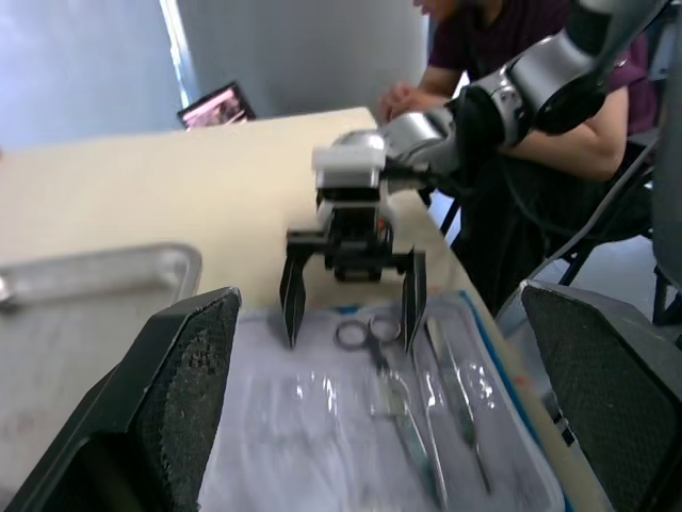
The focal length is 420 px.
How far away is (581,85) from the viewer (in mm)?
301

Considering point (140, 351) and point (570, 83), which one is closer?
point (140, 351)

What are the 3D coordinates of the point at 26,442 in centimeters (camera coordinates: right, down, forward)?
(-19.0, 11.3, 24.9)

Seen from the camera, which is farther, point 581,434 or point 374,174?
point 374,174

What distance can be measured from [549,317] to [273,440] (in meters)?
0.18

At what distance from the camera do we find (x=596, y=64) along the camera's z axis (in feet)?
0.95

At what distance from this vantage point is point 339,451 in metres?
0.22

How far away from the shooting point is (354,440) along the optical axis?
220 millimetres

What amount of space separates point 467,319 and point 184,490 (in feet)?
0.80

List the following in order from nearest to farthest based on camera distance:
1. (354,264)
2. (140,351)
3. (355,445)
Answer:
(140,351), (355,445), (354,264)

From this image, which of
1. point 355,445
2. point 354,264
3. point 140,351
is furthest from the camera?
point 354,264

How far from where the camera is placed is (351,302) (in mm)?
314

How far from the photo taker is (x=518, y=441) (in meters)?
0.21

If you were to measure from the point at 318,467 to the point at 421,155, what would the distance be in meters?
0.22

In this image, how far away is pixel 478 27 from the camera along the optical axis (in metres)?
0.88

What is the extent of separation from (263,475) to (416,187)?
8.59 inches

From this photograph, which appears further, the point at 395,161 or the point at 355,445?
the point at 395,161

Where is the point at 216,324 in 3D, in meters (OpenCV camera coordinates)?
(-0.025, 0.014, 0.086)

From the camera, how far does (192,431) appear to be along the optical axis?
0.230ft

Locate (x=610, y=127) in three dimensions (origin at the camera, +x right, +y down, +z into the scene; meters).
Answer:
(0.461, -0.216, 0.708)

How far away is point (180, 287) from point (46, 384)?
0.360ft

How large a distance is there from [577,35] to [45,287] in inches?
18.39

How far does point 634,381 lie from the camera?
65 millimetres
